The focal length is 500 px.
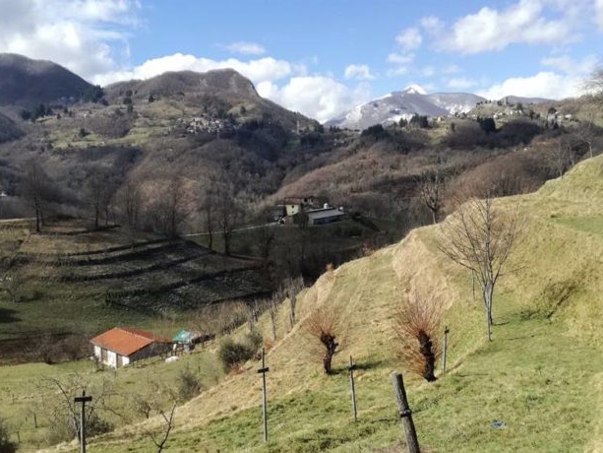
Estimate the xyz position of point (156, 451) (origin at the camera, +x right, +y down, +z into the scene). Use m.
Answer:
(-7.67, 11.94, 26.79)

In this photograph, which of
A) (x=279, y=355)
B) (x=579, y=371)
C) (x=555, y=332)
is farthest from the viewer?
(x=279, y=355)

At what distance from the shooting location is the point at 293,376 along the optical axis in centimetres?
3773

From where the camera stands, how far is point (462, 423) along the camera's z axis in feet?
60.4

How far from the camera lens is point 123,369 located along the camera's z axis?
68.5 m

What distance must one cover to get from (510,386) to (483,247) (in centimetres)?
1815

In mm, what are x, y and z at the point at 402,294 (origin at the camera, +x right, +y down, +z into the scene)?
(9449, 6380, 46643)

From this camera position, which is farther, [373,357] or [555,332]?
[373,357]

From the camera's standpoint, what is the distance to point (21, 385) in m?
59.1

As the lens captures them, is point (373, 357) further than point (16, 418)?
No

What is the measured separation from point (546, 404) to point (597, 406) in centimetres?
183

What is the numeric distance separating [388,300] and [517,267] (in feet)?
44.1

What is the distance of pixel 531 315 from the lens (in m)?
30.6

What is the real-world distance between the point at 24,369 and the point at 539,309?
6542cm

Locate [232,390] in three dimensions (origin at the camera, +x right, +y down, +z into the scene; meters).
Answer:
(-5.45, 12.99, 39.89)

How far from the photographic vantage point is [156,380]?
5819 centimetres

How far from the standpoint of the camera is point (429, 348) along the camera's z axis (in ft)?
84.2

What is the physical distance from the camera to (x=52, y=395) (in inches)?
2029

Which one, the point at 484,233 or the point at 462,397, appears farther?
the point at 484,233

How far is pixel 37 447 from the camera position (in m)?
39.2

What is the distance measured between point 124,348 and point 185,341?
361 inches

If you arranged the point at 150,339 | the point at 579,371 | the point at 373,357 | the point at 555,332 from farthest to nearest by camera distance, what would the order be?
1. the point at 150,339
2. the point at 373,357
3. the point at 555,332
4. the point at 579,371

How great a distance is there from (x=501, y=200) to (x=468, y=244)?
1445cm
